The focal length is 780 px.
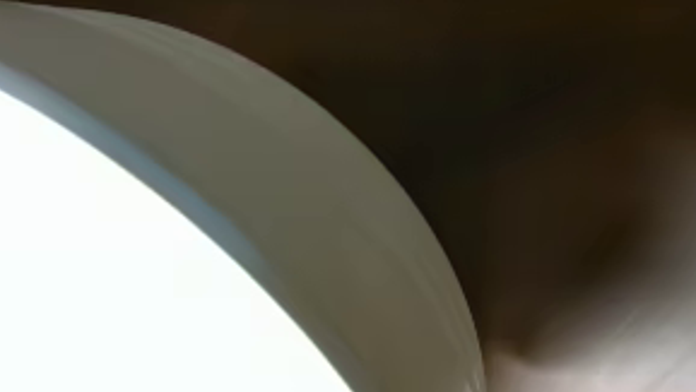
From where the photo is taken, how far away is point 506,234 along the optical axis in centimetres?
9.9

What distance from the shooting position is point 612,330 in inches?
3.89

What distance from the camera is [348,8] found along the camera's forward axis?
9.5cm

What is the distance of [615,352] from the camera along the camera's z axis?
0.328ft

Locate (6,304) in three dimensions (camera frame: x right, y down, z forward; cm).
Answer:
(-5.0, 1.6, 12.5)

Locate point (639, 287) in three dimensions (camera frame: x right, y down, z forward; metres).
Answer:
(0.037, 0.012, 0.095)

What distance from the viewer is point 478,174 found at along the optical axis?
0.319 feet

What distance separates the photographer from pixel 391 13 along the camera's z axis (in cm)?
9.3

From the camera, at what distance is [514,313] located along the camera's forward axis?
10.3cm

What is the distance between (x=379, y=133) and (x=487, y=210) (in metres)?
0.017

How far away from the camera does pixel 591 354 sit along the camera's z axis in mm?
102

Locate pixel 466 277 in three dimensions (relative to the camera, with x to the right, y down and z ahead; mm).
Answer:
(16, 11, 103)

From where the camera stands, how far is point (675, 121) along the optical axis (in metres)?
0.086
